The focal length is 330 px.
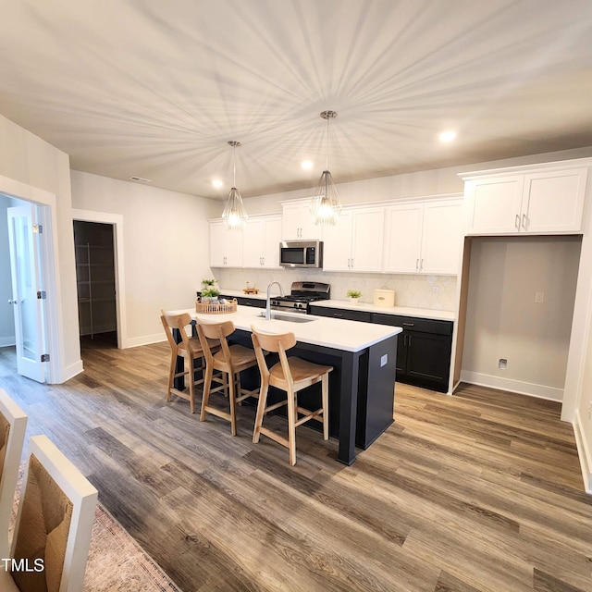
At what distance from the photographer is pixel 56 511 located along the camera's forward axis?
866 mm

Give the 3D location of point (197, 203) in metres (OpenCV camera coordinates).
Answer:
(-1.97, -1.84, 6.61)

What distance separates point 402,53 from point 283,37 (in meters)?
0.72

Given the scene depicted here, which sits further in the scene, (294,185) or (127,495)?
(294,185)

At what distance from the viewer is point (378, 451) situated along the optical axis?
2707 mm

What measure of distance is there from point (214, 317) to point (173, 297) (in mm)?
3315

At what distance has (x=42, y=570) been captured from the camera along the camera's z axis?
88 centimetres

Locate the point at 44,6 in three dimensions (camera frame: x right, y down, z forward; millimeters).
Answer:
(-1276, -1469, 1675)

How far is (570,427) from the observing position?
10.4 ft

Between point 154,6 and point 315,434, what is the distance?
3.15 meters

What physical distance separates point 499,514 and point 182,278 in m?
5.89

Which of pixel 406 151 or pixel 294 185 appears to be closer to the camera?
pixel 406 151

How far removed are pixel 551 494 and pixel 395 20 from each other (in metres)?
3.10

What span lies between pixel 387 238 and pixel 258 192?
274cm

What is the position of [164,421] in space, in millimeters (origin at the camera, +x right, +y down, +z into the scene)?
(-1262, 1200, 3154)

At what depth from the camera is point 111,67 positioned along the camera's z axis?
2.19 m

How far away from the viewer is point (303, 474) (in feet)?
7.89

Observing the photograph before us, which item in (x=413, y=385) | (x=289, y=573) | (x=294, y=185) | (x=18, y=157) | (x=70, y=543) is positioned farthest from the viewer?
(x=294, y=185)

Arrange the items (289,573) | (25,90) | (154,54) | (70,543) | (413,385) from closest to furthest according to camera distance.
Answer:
(70,543)
(289,573)
(154,54)
(25,90)
(413,385)

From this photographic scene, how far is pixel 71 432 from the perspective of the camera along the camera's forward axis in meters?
2.93

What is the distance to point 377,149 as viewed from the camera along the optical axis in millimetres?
3660

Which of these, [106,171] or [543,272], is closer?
[543,272]

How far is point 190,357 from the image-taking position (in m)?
3.28
